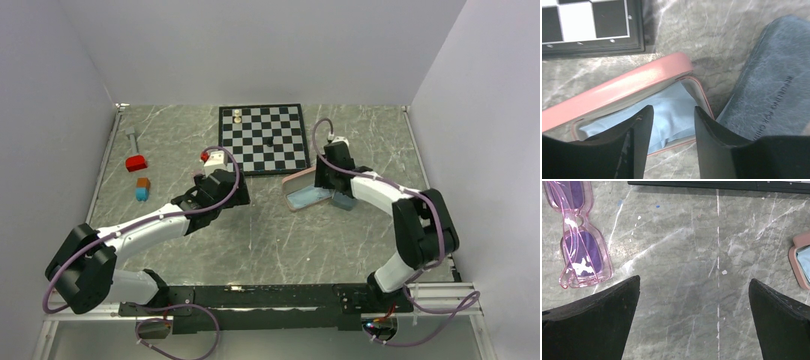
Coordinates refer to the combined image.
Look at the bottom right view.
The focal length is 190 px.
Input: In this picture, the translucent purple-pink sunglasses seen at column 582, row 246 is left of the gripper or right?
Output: Left.
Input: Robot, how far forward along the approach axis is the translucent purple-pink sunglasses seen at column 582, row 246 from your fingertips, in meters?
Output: Approximately 0.060 m.
